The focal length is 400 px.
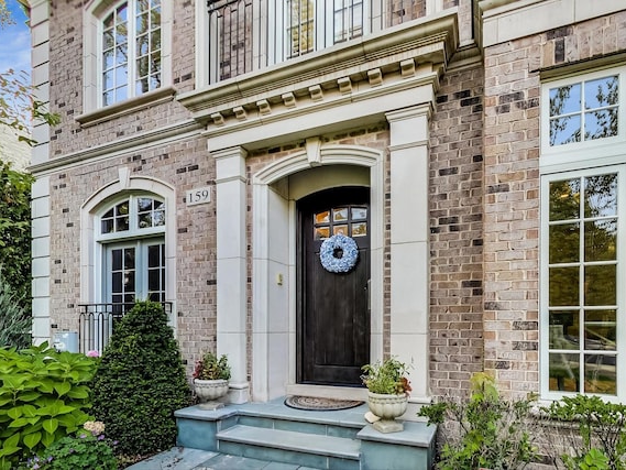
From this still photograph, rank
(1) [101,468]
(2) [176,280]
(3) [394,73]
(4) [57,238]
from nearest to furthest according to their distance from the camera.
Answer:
1. (1) [101,468]
2. (3) [394,73]
3. (2) [176,280]
4. (4) [57,238]

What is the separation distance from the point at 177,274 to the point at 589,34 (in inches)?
181

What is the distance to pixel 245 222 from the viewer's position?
4529 mm

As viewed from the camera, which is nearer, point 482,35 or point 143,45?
point 482,35

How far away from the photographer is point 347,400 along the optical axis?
431 centimetres

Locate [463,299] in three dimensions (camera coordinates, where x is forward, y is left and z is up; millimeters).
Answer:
(3407, -1286, -554)

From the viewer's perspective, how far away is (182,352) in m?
4.81

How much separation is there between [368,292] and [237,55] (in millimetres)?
3207

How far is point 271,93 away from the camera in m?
4.17

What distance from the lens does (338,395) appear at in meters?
4.38

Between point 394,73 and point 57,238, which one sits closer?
point 394,73

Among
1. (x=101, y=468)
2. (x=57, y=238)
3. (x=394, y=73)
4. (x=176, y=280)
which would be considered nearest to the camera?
(x=101, y=468)

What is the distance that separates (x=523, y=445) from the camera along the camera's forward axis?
101 inches

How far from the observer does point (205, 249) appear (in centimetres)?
477

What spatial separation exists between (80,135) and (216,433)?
4.71 metres

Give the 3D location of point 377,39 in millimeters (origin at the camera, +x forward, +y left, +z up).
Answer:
(3553, -576, 1739)

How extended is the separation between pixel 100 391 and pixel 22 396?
25.8 inches

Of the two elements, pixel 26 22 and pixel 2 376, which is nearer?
pixel 2 376

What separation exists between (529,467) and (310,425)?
5.84ft

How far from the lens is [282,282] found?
185 inches

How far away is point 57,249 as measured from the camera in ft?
19.8

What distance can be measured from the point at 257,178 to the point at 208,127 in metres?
0.89

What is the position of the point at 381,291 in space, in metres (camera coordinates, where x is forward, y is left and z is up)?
(3.78, -0.65, -0.53)
